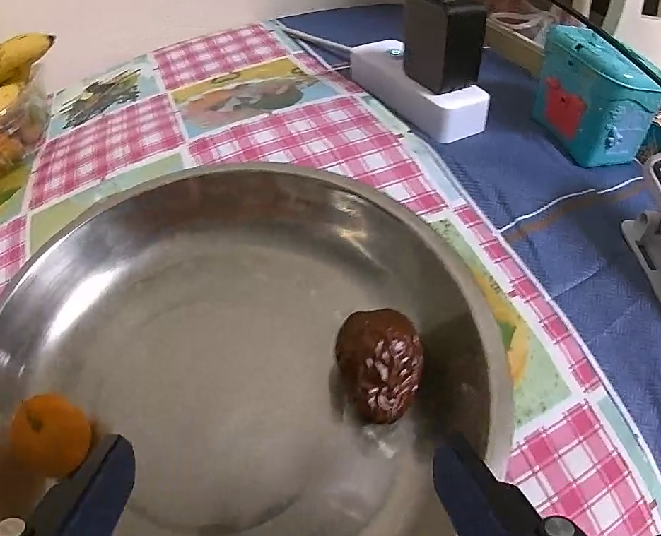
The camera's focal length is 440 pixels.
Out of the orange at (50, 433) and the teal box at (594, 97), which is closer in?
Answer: the orange
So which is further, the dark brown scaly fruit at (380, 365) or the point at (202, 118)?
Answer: the point at (202, 118)
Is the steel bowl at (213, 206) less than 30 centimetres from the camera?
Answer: yes
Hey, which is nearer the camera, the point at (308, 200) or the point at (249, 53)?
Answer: the point at (308, 200)
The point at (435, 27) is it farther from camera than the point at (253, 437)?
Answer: yes
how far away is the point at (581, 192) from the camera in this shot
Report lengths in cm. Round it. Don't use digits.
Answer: twenty-four centimetres
